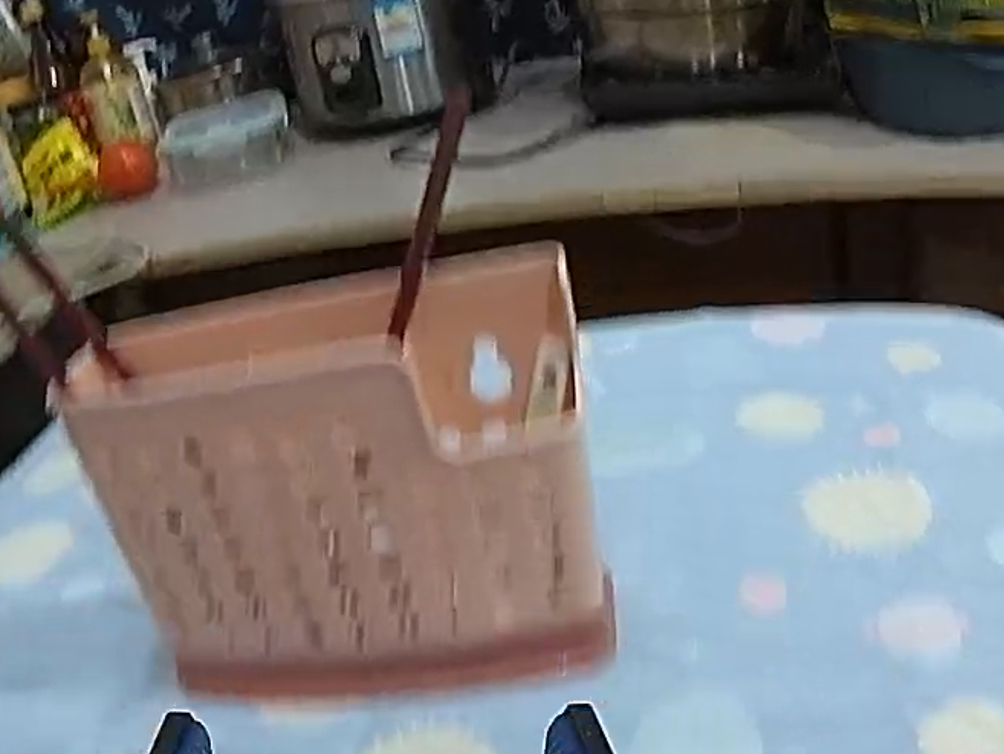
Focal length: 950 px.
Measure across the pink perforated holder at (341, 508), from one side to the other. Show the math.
True size ≈ 15.9 cm
Edge pixels: (304, 287), (370, 691)
Size in the image = √((370 − 304)² + (691 − 287)²) = 409 px
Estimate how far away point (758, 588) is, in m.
0.366
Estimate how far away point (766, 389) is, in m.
0.491
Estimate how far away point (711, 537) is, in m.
0.399
